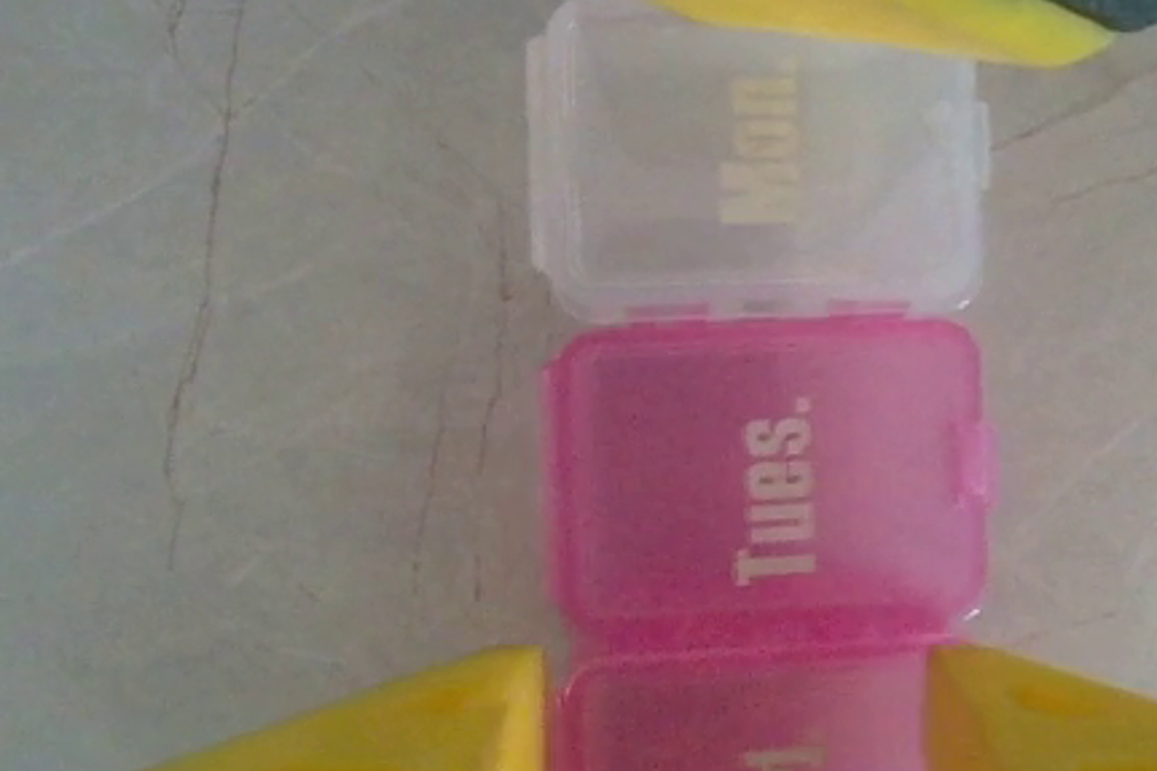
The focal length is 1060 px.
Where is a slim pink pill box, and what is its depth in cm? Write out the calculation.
Pixel: (771, 482)
Edge pixels: (548, 490), (991, 476)
Size in pixels = sqrt((991 - 548)**2 + (490 - 476)**2) = 443 px
Real size ~ 4.0 cm
Distance = focal length * real size / size in pixels = 1060 * 4.0 / 443 = 9.6 cm
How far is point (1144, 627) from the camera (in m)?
0.121
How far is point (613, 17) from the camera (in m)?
0.093
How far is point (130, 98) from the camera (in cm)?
10.9
